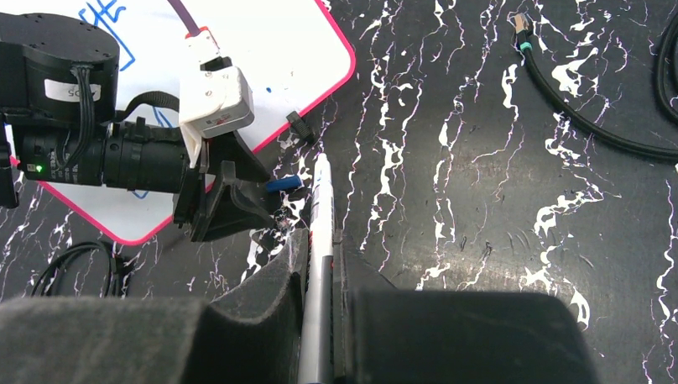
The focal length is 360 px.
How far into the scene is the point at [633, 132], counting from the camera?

31.6 centimeters

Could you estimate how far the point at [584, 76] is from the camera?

34.8 centimeters

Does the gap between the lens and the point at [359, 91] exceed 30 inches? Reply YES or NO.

NO

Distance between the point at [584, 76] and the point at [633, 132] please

7.1 centimeters

